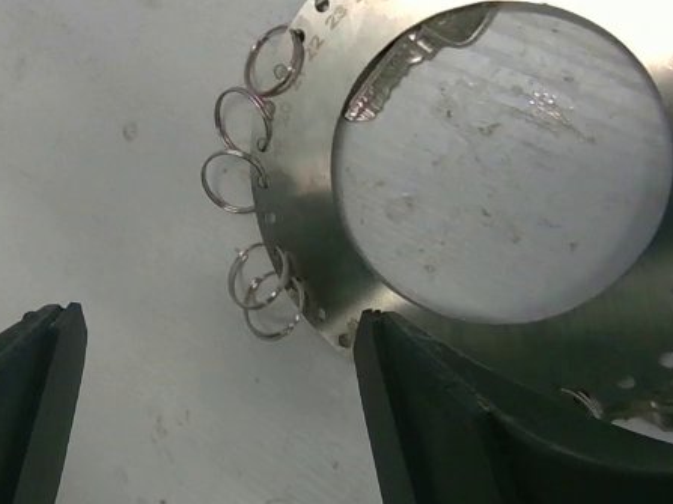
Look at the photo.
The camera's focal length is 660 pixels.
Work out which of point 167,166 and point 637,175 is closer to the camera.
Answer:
point 637,175
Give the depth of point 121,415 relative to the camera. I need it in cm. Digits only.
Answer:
24.2
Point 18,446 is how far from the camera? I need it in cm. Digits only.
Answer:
10.0
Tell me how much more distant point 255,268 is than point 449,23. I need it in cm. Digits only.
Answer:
2.9
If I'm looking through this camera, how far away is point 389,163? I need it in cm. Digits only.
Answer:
19.7
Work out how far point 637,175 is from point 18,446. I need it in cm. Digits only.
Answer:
15.7
